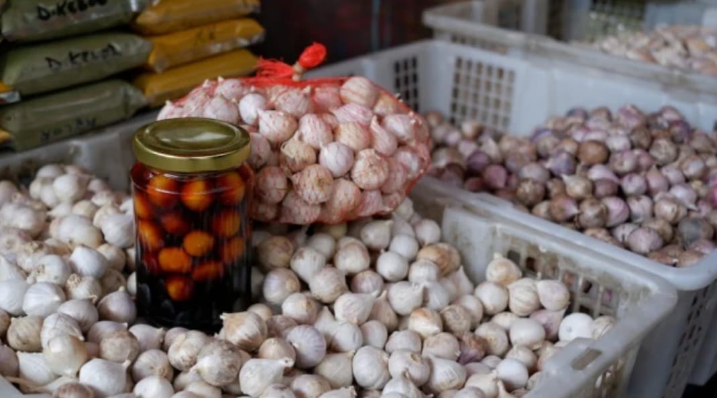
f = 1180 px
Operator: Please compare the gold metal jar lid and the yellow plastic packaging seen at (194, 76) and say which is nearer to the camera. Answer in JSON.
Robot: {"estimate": "gold metal jar lid"}
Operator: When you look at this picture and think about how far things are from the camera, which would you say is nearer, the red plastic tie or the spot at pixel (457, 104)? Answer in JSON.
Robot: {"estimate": "red plastic tie"}
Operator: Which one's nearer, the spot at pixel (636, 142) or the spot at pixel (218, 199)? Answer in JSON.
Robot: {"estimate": "spot at pixel (218, 199)"}
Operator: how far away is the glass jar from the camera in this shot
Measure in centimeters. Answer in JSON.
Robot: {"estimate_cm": 65.4}
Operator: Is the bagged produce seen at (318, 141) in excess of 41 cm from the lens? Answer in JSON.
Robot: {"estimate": true}
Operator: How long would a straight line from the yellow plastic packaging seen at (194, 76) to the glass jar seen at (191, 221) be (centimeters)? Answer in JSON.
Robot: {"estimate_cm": 31.5}
